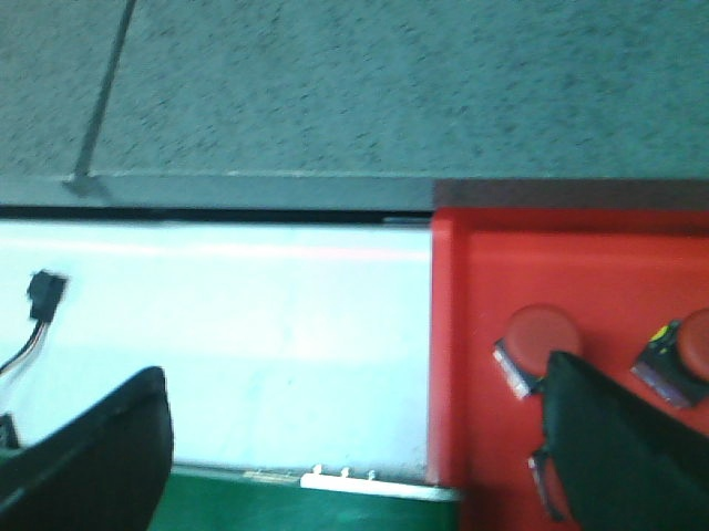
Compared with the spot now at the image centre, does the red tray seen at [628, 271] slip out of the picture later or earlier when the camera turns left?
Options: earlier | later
earlier
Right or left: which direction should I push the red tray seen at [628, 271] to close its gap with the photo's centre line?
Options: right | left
left
